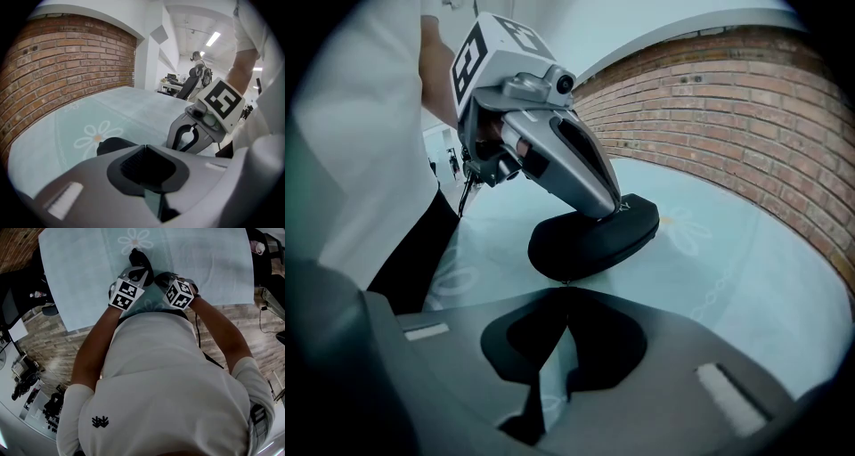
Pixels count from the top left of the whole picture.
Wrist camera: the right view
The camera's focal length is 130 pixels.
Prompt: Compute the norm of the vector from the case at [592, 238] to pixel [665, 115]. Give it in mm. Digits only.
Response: 793

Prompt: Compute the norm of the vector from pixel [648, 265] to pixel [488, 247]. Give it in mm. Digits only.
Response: 212

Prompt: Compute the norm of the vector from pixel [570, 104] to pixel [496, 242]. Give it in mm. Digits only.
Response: 209

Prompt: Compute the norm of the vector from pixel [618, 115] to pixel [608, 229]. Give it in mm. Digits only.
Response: 1029

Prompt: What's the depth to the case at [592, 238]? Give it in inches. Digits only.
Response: 4.1

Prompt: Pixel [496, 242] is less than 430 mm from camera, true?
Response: Yes

